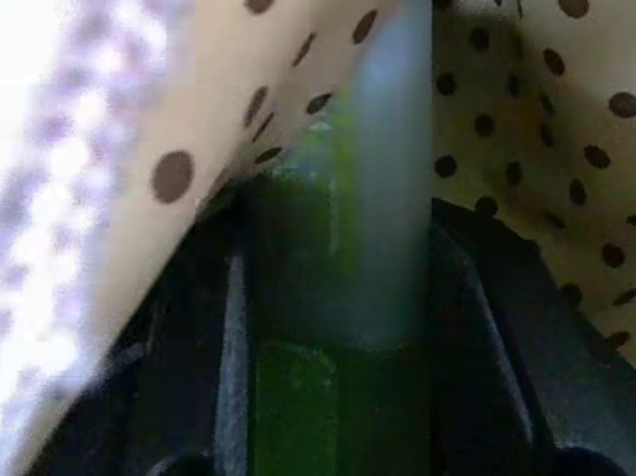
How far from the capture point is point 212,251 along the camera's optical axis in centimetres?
7.6

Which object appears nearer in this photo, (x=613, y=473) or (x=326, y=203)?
(x=613, y=473)

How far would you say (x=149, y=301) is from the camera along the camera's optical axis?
67mm

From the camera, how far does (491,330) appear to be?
0.230 feet

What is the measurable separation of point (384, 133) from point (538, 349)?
1.12 inches

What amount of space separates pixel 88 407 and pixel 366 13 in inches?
1.83

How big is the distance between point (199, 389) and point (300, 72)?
0.032m

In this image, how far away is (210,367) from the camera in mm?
64

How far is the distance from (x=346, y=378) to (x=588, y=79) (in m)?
0.046

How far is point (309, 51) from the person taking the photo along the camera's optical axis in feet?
0.222

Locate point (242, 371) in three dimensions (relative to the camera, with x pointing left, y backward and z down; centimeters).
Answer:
(0.7, -7.1, 1.3)

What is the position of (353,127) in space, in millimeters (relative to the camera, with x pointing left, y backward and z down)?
(-4, -79, -12)

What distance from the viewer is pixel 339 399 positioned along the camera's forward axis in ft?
0.293

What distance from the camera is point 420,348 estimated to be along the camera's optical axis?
91mm

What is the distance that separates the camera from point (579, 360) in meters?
0.067

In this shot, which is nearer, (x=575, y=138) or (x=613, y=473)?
(x=613, y=473)

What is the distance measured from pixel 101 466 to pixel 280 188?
3.7 cm

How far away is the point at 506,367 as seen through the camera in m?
0.068

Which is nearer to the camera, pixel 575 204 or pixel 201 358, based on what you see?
pixel 201 358

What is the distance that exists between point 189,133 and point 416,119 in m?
0.031

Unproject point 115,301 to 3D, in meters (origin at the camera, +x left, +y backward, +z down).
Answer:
(0.018, -0.064, 0.006)
